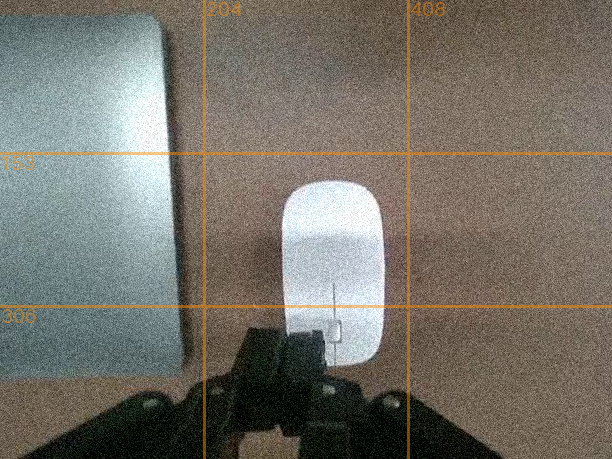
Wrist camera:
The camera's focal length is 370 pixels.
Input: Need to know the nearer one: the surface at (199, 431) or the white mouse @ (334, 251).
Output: the surface at (199, 431)
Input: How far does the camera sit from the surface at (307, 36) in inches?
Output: 8.4 inches
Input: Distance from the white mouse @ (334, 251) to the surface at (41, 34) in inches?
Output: 8.1 inches
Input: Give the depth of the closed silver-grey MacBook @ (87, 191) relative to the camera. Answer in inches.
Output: 8.5 inches
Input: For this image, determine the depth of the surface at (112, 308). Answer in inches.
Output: 8.9 inches
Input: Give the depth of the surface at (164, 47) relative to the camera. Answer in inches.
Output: 8.3 inches
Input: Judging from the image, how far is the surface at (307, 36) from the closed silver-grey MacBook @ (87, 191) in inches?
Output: 6.2 inches
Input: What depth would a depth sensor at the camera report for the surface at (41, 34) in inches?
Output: 8.1 inches
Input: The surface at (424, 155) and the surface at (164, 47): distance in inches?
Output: 6.4 inches
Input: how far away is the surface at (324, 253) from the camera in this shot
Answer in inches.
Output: 8.4 inches
